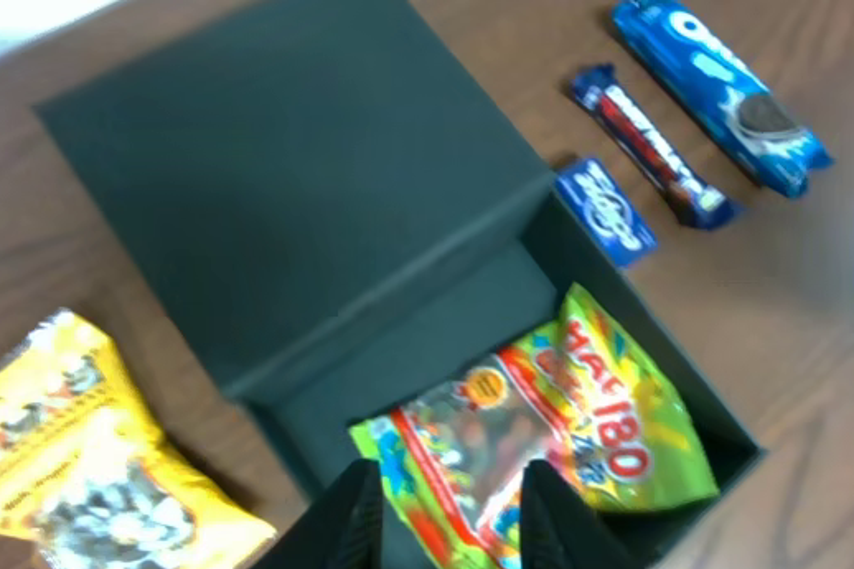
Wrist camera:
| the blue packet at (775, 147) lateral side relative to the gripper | Right. |
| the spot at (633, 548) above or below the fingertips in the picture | Below. |
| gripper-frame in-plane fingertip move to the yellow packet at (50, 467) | Left: 189 millimetres, down: 111 millimetres. |
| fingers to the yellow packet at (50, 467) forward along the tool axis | 119 millimetres. |
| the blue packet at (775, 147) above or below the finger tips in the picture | Above. |
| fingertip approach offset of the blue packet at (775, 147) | 310 millimetres. |
